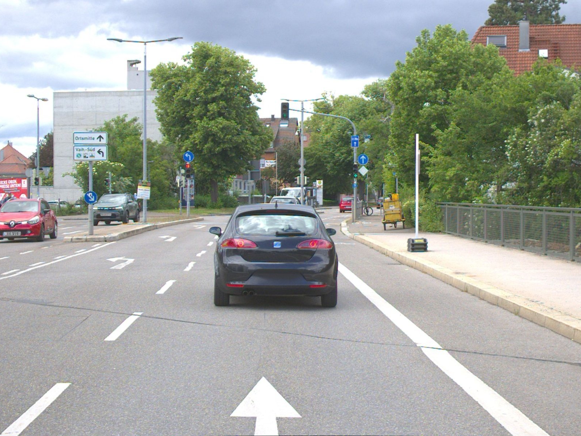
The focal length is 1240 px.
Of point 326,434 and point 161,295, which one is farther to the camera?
point 161,295

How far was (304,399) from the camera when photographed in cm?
950

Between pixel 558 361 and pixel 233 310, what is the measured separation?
5.78m

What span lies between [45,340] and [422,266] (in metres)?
15.5

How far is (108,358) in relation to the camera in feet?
38.9

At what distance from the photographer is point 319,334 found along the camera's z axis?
46.0 feet

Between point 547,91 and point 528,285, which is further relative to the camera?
point 547,91

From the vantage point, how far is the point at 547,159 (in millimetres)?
40701

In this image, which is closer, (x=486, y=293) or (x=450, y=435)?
(x=450, y=435)

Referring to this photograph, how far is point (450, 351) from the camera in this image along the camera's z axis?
12546mm

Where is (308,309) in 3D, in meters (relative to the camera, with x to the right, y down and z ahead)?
(0.24, 1.23, 16.83)

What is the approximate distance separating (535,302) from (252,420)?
909 cm

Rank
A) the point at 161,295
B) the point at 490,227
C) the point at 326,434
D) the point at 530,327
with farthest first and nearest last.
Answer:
the point at 490,227, the point at 161,295, the point at 530,327, the point at 326,434

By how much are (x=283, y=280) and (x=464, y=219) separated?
85.6ft

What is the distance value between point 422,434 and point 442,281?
1460cm

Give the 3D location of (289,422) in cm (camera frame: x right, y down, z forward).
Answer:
(-1, 139, 855)

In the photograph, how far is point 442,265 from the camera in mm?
25278

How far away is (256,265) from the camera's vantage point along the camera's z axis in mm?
16246

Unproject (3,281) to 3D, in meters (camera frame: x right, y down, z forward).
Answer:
(-4.81, 1.05, 20.93)

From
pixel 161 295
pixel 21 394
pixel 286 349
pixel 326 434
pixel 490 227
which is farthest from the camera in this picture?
pixel 490 227

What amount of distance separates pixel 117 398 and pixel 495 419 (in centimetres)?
284

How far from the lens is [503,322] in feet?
50.7

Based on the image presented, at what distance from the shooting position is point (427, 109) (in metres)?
48.8
